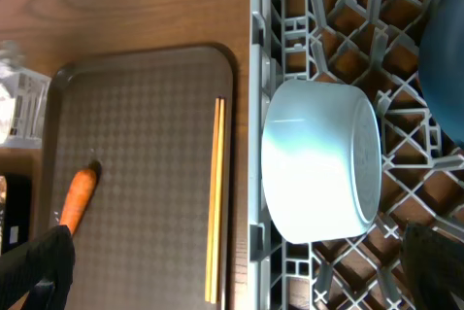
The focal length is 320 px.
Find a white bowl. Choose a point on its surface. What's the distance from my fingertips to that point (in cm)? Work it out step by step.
Where the fingertips would meet: pixel (239, 251), depth ≈ 9.5 cm
White bowl: pixel (319, 142), depth ≈ 17.8 cm
Forward = object depth - fingertip depth = 17.8 - 9.5 = 8.3 cm
Right of the fingertips ≈ 4.5 cm
Down from the fingertips ≈ -3.1 cm
Straight-line distance = sqrt(forward^2 + right^2 + down^2) = sqrt(8.3^2 + 4.5^2 + (-3.1)^2) = 9.9 cm
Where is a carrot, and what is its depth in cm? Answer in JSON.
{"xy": [84, 179], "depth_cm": 42.6}
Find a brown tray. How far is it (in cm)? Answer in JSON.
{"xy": [132, 101], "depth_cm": 43.7}
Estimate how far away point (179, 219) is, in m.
0.391
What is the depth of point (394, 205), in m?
0.310
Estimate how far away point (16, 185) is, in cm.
46.1
